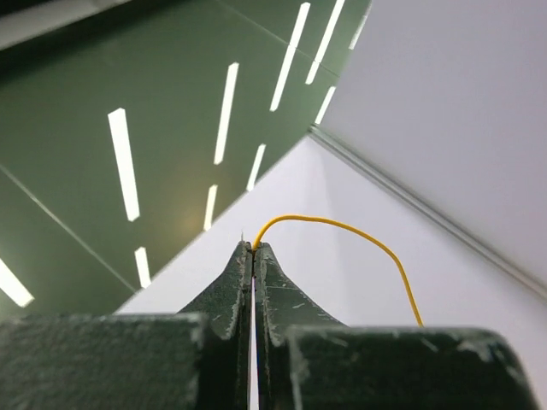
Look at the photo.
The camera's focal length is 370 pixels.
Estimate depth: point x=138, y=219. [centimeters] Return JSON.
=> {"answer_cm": 103.4}
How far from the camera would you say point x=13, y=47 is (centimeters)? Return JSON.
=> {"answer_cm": 133.5}
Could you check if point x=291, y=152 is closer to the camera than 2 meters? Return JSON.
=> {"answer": true}
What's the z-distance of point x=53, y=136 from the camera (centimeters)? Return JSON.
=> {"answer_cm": 114.3}
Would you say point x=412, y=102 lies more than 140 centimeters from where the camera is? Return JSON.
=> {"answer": false}
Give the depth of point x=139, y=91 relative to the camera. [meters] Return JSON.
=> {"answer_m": 1.349}
